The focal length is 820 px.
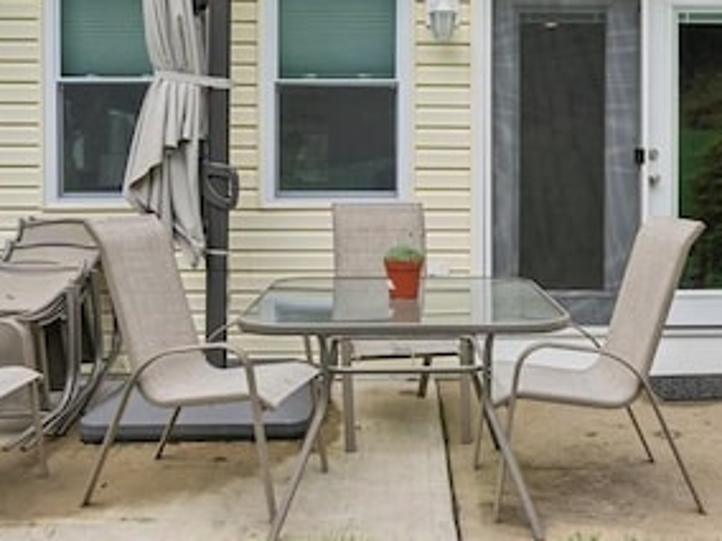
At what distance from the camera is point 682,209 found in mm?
4747

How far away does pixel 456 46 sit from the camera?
4581 millimetres

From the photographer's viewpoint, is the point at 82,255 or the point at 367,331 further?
the point at 82,255

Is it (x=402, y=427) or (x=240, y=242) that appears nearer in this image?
(x=402, y=427)

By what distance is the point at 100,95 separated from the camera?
472cm

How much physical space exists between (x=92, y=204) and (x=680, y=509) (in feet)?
11.4

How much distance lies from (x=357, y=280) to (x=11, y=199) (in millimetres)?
2225

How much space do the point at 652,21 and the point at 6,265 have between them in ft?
12.3

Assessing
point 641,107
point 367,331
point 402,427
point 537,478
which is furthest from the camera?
point 641,107

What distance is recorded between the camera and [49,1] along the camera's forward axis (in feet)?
15.1

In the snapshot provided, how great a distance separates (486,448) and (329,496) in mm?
843

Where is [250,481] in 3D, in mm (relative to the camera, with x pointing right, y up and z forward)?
(-406, -778, 3210)

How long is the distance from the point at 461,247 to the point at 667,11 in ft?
6.05

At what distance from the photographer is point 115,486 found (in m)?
3.22

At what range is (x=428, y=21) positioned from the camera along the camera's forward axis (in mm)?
4523

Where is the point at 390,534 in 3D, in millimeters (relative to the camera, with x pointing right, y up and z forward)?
(102, -838, 2736)

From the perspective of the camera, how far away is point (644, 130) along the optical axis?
15.2 ft

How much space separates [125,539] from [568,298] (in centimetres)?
295

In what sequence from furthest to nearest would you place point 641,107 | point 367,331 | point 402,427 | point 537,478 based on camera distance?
1. point 641,107
2. point 402,427
3. point 537,478
4. point 367,331

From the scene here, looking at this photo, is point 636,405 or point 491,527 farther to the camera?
point 636,405

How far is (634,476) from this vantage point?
322 centimetres

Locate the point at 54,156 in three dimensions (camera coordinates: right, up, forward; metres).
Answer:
(-1.73, 0.66, 4.73)

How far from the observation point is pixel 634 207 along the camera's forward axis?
4.72 metres
